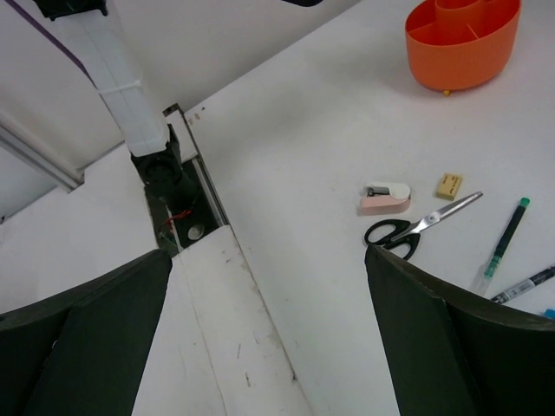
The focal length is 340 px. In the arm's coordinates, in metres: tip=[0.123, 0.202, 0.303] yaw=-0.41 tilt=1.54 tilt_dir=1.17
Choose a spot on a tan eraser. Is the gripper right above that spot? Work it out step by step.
Tan eraser: pixel (449, 184)
Where the gripper would land: (369, 382)
Error right in the picture ≈ 0.141 m
Error up in the picture ≈ 0.217 m
Picture right, in the arm's axes = (cos(yaw), sin(yaw)) = (cos(-0.41), sin(-0.41)) = (0.917, -0.399)
Picture up, in the arm's axes = (-sin(yaw), cos(yaw)) = (0.399, 0.917)
Move = error right × picture right + error up × picture up = 0.141 × (0.917, -0.399) + 0.217 × (0.399, 0.917) = (0.216, 0.143) m
Goal = tip + move = (0.123, 0.202) + (0.216, 0.143) = (0.339, 0.345) m
Distance to move = √(0.216² + 0.143²) = 0.259 m
Lined up (within 0.02 m)? 0.259 ≥ 0.02, so no
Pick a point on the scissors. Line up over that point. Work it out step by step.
Scissors: pixel (405, 234)
Where the gripper would land: (369, 382)
Error right in the picture ≈ 0.073 m
Error up in the picture ≈ 0.164 m
Picture right, in the arm's axes = (cos(yaw), sin(yaw)) = (cos(-0.41), sin(-0.41)) = (0.917, -0.399)
Picture up, in the arm's axes = (-sin(yaw), cos(yaw)) = (0.399, 0.917)
Move = error right × picture right + error up × picture up = 0.073 × (0.917, -0.399) + 0.164 × (0.399, 0.917) = (0.132, 0.121) m
Goal = tip + move = (0.123, 0.202) + (0.132, 0.121) = (0.255, 0.323) m
Distance to move = √(0.132² + 0.121²) = 0.179 m
Lined up already (within 0.02 m)? 0.179 ≥ 0.02, so no
